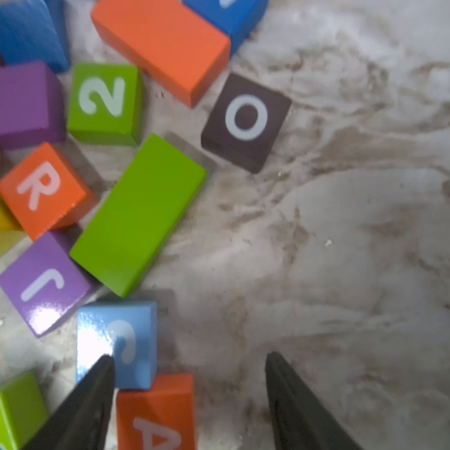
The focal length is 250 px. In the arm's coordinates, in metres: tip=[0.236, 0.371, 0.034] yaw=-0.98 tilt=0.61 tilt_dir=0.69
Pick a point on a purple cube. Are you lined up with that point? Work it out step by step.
Purple cube: pixel (20, 91)
Spot straight below the gripper: (195, 353)
Offset right in the picture: about -0.077 m
Offset up in the picture: about 0.106 m
Picture right, in the arm's axes = (cos(yaw), sin(yaw)) = (cos(-0.98), sin(-0.98)) = (0.557, -0.830)
Picture up, in the arm's axes = (-sin(yaw), cos(yaw)) = (0.830, 0.557)
Move = offset right * picture right + offset up * picture up = -0.077 * (0.557, -0.830) + 0.106 * (0.830, 0.557) = (0.045, 0.123) m
Target = tip + move = (0.236, 0.371) + (0.045, 0.123) = (0.281, 0.494) m
Distance to move = sqrt(0.045^2 + 0.123^2) = 0.131 m
Lined up (within 0.02 m)? 0.131 >= 0.02, so no
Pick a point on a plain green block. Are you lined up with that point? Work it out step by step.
Plain green block: pixel (120, 242)
Spot straight below the gripper: (195, 353)
Offset right in the picture: about -0.030 m
Offset up in the picture: about 0.044 m
Picture right, in the arm's axes = (cos(yaw), sin(yaw)) = (cos(-0.98), sin(-0.98)) = (0.557, -0.830)
Picture up, in the arm's axes = (-sin(yaw), cos(yaw)) = (0.830, 0.557)
Move = offset right * picture right + offset up * picture up = -0.030 * (0.557, -0.830) + 0.044 * (0.830, 0.557) = (0.020, 0.049) m
Target = tip + move = (0.236, 0.371) + (0.020, 0.049) = (0.256, 0.420) m
Distance to move = sqrt(0.020^2 + 0.049^2) = 0.053 m
Lined up (within 0.02 m)? 0.053 >= 0.02, so no
